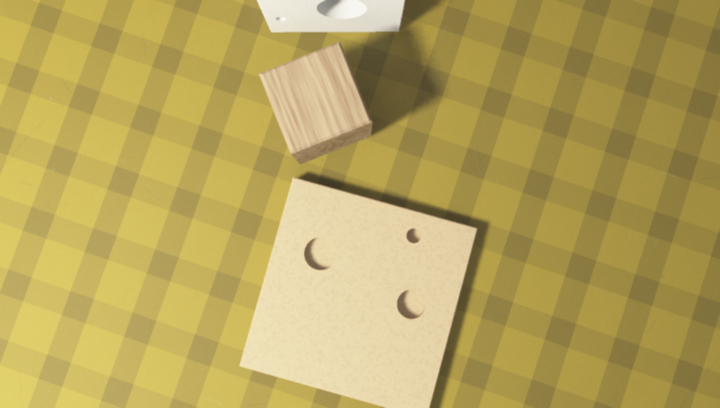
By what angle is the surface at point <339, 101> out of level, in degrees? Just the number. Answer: 0
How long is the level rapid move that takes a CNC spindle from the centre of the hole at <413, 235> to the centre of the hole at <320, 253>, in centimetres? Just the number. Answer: 5
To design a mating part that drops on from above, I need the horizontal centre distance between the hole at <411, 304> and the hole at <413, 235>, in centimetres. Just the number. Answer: 3
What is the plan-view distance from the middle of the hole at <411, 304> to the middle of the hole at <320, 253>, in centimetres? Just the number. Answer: 5
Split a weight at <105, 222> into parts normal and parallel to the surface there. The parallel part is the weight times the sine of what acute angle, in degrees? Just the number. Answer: 0
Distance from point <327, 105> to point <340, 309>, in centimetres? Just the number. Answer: 10
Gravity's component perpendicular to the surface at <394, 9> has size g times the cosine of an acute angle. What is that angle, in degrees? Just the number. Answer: 90
